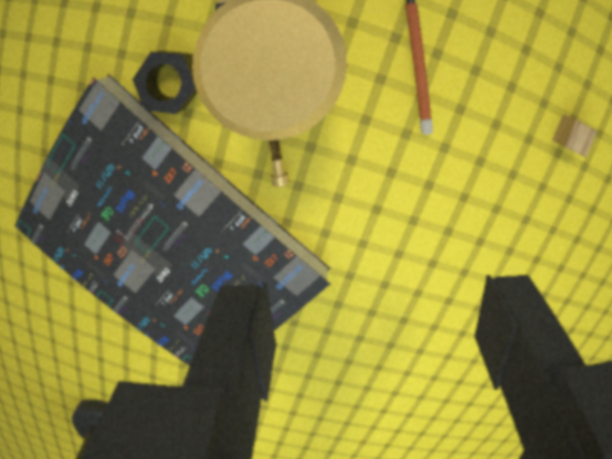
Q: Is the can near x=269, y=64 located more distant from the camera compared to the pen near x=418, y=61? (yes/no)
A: No.
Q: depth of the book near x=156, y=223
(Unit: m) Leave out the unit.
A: 0.280
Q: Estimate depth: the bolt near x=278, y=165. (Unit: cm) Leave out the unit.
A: 27.2
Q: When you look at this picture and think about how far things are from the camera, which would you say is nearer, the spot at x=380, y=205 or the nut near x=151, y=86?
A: nut near x=151, y=86
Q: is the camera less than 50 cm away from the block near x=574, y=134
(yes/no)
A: Yes.
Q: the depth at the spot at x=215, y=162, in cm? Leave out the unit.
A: 28.3
